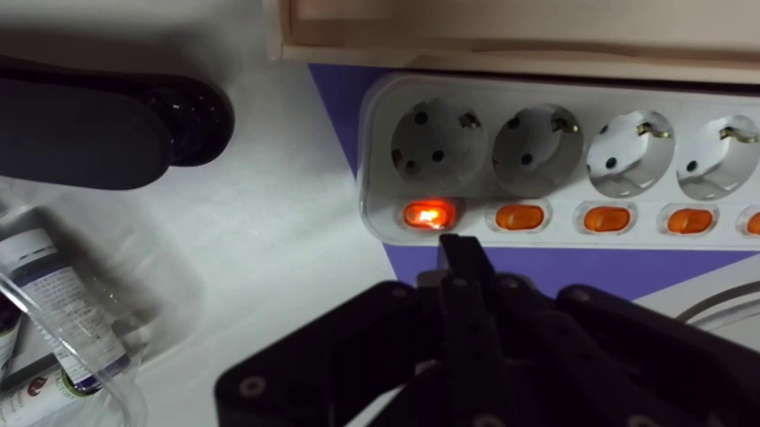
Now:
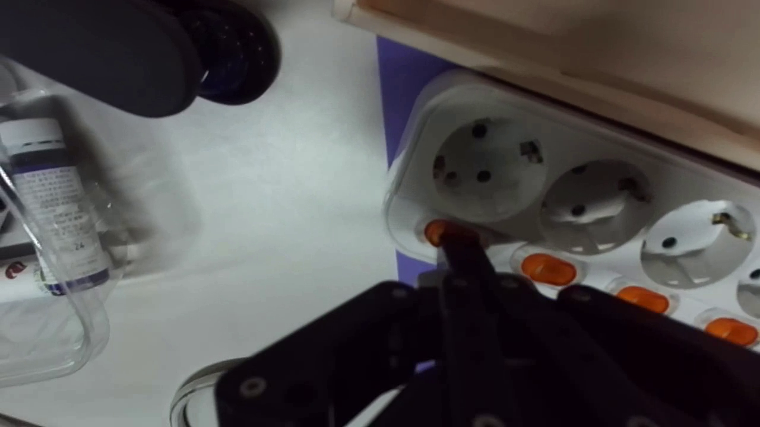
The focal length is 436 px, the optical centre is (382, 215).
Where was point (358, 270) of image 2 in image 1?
[358, 280]
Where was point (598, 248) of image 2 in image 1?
[554, 184]
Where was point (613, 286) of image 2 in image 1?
[578, 214]
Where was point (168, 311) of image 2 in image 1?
[194, 380]
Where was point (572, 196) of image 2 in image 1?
[516, 148]
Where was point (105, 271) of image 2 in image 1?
[126, 356]
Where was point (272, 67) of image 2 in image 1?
[228, 122]
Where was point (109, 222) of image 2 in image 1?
[115, 312]
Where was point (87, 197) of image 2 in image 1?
[90, 293]
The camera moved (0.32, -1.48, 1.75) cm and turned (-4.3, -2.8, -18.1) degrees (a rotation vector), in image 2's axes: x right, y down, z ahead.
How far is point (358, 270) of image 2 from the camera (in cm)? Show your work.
Match in image 1: (358, 280)
Lens distortion: small
With the camera's turn undone = (358, 280) rotated by (4.3, 2.8, 18.1) degrees = (365, 240)
Parallax in y = 240 - 270 = -30 px
Pixels from centre = 240 - 215 = 25 px
Depth = (focal length * move down - pixels from centre * move ahead) / parallax = (436 * (-1.48) - 25 * 1.75) / (-30) = (-645.28 - 43.75) / (-30) = -689.03 / (-30) = 23.0 cm
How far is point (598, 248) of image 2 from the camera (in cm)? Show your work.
Match in image 1: (554, 184)
Lens distortion: small
With the camera's turn undone = (554, 184) rotated by (4.3, 2.8, 18.1) degrees = (586, 210)
Parallax in y = 210 - 248 = -38 px
Pixels from centre = 210 - 215 = -5 px
Depth = (focal length * move down - pixels from centre * move ahead) / parallax = (436 * (-1.48) - (-5) * 1.75) / (-38) = (-645.28 - (-8.75)) / (-38) = -636.53 / (-38) = 16.8 cm
